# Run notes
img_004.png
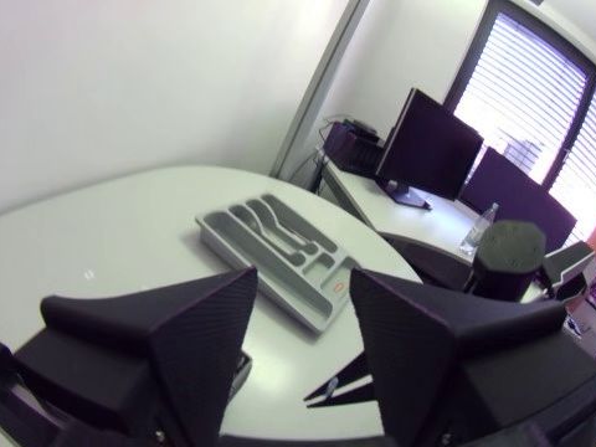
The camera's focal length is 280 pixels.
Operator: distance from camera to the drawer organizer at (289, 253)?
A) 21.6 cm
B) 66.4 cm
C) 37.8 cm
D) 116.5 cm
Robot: B) 66.4 cm
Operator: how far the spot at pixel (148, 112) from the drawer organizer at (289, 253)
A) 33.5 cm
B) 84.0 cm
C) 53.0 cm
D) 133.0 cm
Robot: C) 53.0 cm
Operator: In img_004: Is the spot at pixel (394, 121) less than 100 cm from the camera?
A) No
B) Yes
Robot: A) No
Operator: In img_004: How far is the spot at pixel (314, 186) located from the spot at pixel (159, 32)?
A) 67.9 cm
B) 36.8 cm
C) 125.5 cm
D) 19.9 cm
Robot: C) 125.5 cm
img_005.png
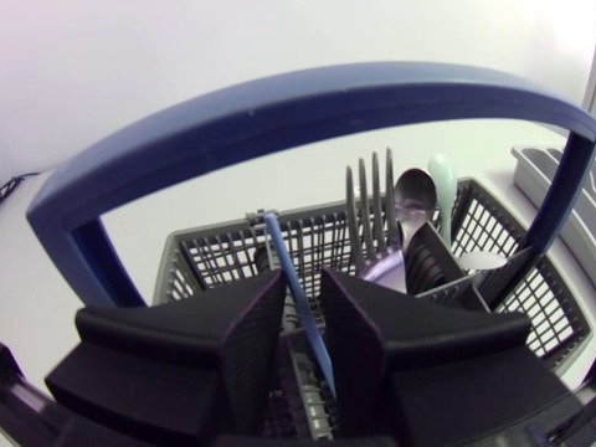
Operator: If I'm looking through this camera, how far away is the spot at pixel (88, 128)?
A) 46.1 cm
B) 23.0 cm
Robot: A) 46.1 cm
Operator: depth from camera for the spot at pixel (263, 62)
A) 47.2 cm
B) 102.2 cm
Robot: A) 47.2 cm
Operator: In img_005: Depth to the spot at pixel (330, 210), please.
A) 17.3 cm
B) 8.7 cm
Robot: A) 17.3 cm
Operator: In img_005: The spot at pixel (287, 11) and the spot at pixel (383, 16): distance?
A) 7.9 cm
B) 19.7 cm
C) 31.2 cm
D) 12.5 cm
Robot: B) 19.7 cm
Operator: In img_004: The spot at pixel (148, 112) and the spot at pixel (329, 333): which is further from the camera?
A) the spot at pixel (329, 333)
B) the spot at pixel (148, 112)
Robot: B) the spot at pixel (148, 112)
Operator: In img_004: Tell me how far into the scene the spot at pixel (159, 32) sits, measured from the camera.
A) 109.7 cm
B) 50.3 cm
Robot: B) 50.3 cm
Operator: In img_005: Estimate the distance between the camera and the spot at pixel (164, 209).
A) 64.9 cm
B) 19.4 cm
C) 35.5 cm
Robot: C) 35.5 cm
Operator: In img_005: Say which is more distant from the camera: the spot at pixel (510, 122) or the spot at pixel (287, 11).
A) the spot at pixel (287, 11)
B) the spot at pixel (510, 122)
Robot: B) the spot at pixel (510, 122)
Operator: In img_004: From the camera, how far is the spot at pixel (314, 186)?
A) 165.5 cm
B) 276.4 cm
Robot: A) 165.5 cm
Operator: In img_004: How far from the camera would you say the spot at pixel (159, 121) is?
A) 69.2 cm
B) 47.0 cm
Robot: A) 69.2 cm
